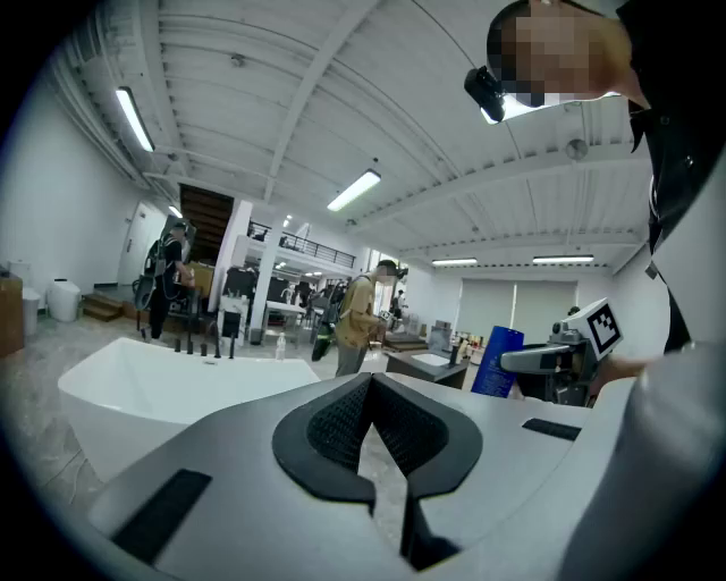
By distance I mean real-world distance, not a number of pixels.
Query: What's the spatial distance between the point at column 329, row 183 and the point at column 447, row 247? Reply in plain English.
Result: The Euclidean distance from the point at column 329, row 183 to the point at column 447, row 247 measures 9.7 feet.
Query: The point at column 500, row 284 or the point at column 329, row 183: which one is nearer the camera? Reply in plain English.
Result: In this photo, of the point at column 500, row 284 and the point at column 329, row 183, the one closer to the camera is the point at column 329, row 183.
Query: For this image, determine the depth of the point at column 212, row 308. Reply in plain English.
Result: Relative to the camera, the point at column 212, row 308 sits at a depth of 8.2 feet.
